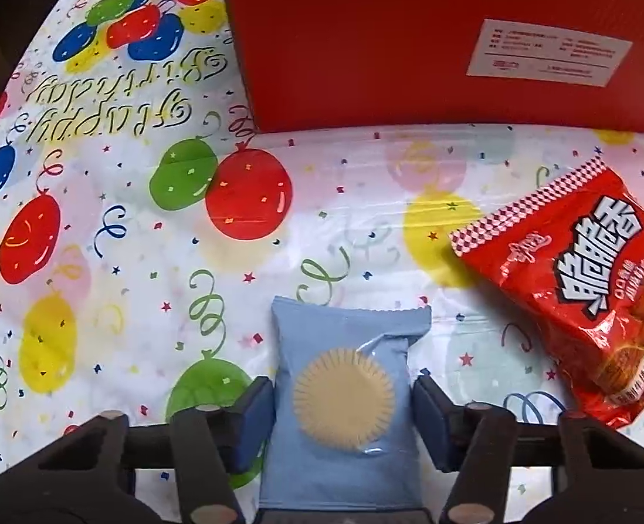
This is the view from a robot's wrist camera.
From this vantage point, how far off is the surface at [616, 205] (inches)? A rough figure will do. 7 in
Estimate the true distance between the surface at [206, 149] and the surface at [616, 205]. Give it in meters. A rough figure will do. 0.20 m
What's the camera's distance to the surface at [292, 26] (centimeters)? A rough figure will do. 16 cm
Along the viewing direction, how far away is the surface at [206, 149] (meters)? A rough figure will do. 0.22 m
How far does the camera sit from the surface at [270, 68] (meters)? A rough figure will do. 0.18 m
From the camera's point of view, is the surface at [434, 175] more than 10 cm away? Yep
